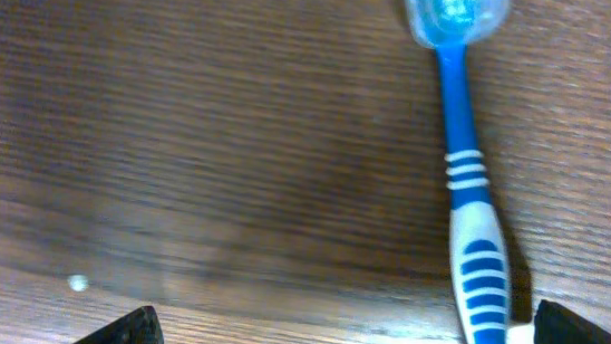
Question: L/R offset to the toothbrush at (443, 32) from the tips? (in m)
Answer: The lateral shift required before the jaws line up with the toothbrush at (443, 32) is 0.024 metres to the right.

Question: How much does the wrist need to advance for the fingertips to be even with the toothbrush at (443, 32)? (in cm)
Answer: Along the gripper's pointing direction, the toothbrush at (443, 32) lies ahead of the fingertips by 1.7 centimetres.

